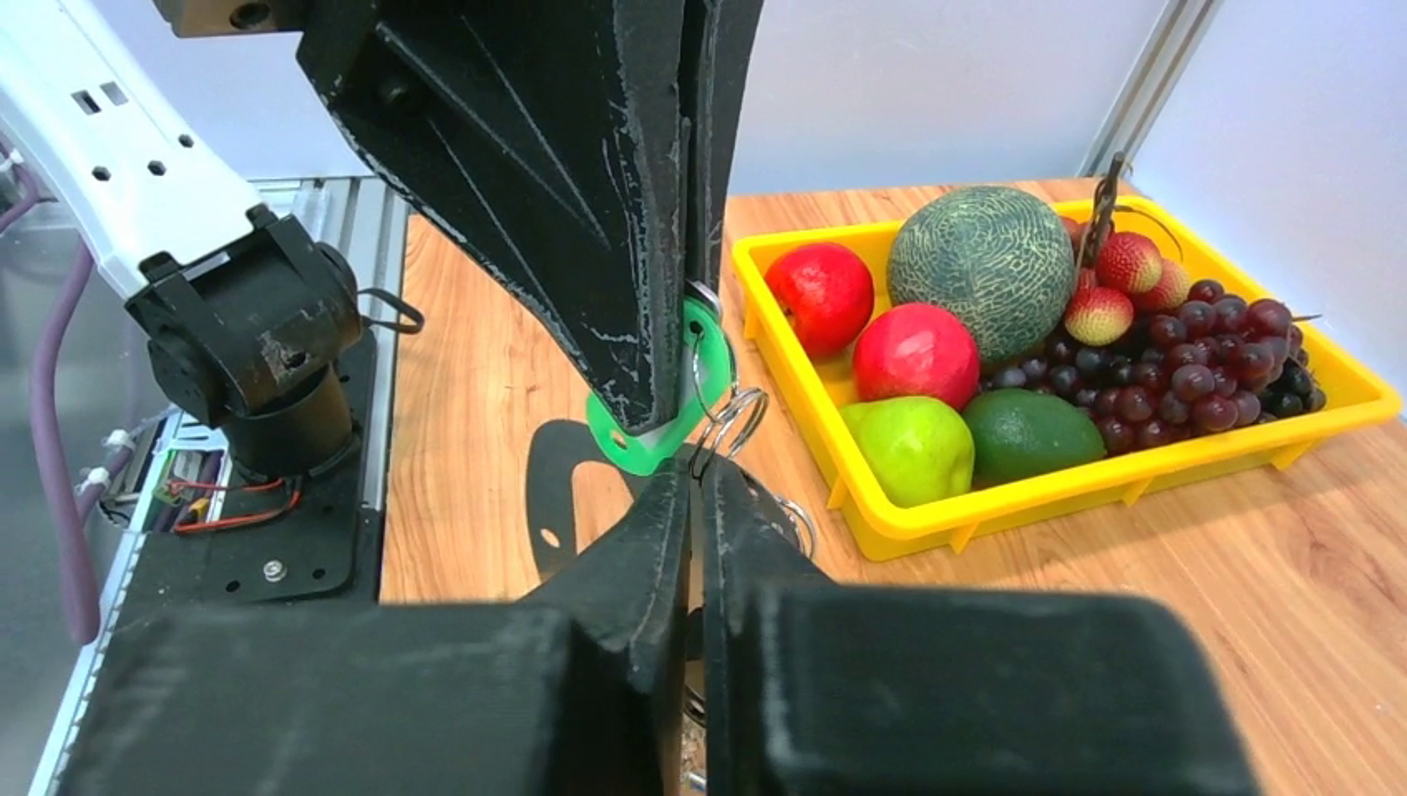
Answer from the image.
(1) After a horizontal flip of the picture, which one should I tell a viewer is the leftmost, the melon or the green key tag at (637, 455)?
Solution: the melon
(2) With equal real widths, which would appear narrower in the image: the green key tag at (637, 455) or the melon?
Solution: the melon
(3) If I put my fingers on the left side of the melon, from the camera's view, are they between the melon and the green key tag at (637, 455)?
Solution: yes
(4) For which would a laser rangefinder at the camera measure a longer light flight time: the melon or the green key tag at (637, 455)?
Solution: the melon
